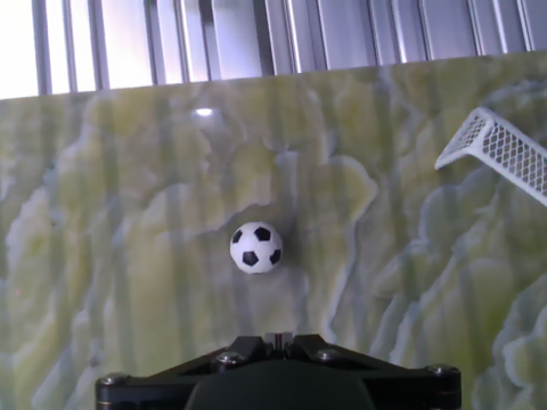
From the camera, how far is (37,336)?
0.35 metres

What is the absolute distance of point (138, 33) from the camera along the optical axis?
381 millimetres

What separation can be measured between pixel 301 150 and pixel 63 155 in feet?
0.55

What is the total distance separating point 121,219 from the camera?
0.36m

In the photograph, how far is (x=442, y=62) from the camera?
1.267 ft

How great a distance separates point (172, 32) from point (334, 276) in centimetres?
21.4

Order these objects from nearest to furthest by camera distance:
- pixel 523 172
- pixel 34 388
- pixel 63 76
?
pixel 523 172 < pixel 34 388 < pixel 63 76

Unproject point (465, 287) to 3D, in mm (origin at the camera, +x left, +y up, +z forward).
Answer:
(-138, -59, 367)

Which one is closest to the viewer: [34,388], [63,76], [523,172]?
[523,172]

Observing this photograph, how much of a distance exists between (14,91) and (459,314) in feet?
1.16

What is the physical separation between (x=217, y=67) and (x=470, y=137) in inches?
7.30

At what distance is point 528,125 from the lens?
0.38 meters

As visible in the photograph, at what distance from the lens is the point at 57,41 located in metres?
0.38

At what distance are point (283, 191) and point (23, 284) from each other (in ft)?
0.61

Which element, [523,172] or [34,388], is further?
[34,388]

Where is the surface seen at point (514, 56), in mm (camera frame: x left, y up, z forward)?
(-184, 114, 389)

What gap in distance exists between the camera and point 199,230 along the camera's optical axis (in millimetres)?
364

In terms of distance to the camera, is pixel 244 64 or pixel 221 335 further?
pixel 244 64

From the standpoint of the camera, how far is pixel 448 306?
14.36 inches

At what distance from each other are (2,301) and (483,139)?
33.1 cm

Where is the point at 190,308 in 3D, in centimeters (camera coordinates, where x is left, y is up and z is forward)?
(5.7, -7.1, 35.7)

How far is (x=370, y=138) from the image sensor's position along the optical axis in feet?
1.24
